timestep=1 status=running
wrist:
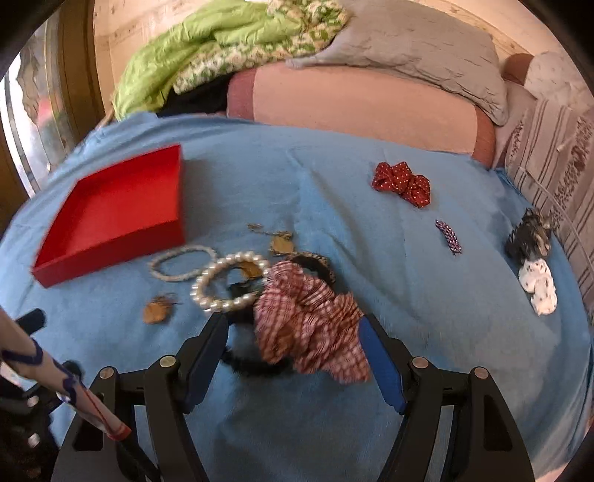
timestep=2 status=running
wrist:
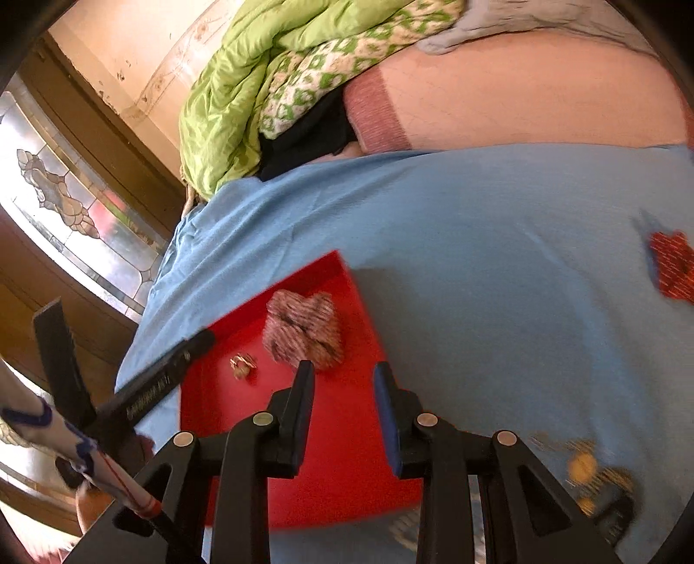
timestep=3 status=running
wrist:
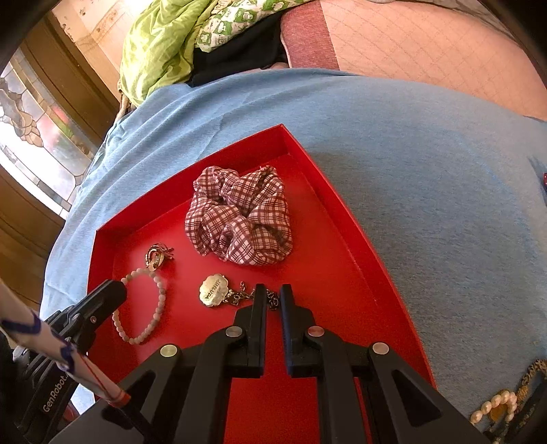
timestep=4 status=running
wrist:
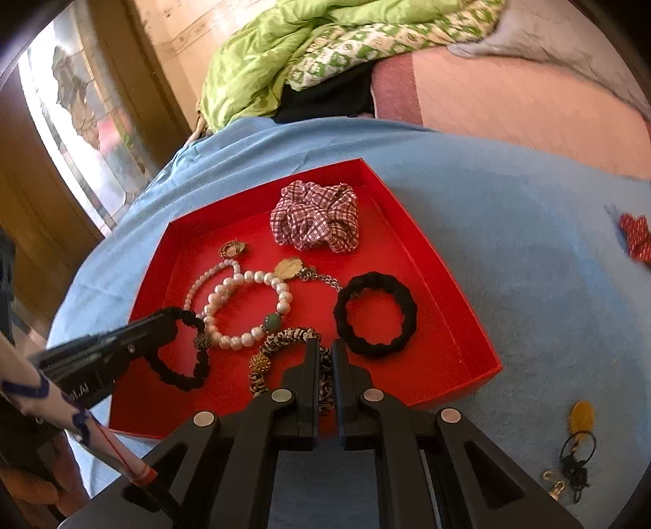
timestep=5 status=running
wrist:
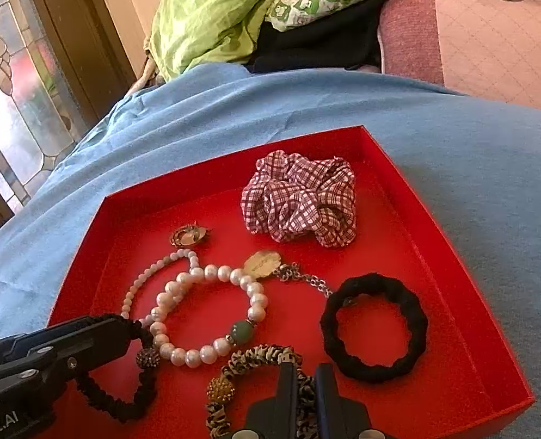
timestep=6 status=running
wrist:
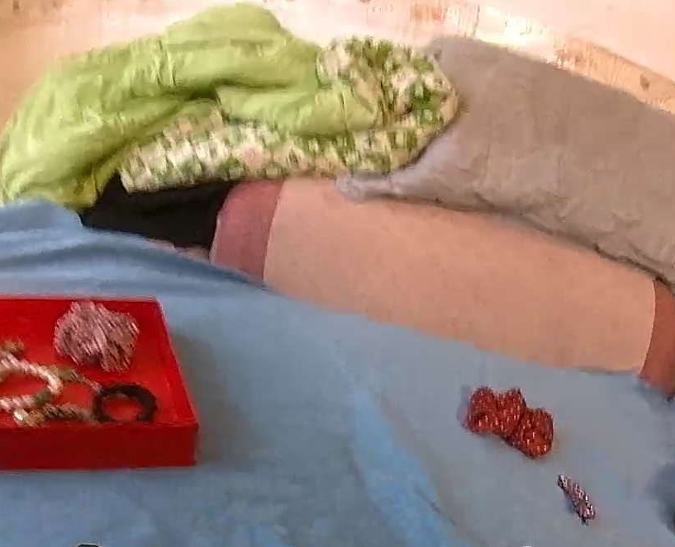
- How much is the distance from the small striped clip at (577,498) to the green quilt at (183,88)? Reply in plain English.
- Close to 83.3 centimetres.
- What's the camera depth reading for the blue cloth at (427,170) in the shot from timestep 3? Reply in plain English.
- Roughly 14.2 centimetres.
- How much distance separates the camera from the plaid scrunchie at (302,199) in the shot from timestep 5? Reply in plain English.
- Approximately 19.7 centimetres.
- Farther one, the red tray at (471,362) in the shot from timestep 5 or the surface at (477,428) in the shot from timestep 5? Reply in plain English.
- The red tray at (471,362) in the shot from timestep 5 is further.
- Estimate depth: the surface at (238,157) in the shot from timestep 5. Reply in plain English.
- It's about 27.8 centimetres away.
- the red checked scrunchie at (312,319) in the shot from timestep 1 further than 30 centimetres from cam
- Nope
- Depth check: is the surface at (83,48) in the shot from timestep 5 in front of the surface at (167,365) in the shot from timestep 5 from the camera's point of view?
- Nope
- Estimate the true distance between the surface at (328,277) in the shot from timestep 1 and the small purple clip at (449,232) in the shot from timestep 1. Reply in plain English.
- Approximately 19.1 centimetres.
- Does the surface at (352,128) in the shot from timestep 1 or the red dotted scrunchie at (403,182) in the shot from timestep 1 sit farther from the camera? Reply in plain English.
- Probably the surface at (352,128) in the shot from timestep 1.
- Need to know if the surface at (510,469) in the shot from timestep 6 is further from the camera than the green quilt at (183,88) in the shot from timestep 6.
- Nope
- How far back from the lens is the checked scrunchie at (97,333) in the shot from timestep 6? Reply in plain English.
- About 41.0 centimetres.
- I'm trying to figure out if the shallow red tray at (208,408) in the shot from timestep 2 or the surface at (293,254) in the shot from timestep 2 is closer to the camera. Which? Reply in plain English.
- Closer: the shallow red tray at (208,408) in the shot from timestep 2
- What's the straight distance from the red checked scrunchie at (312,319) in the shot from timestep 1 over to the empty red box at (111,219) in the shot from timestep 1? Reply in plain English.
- ~31.4 centimetres
